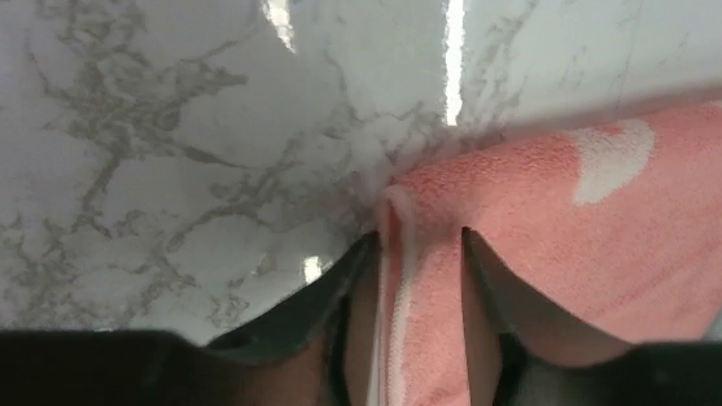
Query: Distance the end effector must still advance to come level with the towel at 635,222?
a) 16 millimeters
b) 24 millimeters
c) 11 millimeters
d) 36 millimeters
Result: d
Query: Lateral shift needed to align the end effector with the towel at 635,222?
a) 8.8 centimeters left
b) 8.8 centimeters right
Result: b
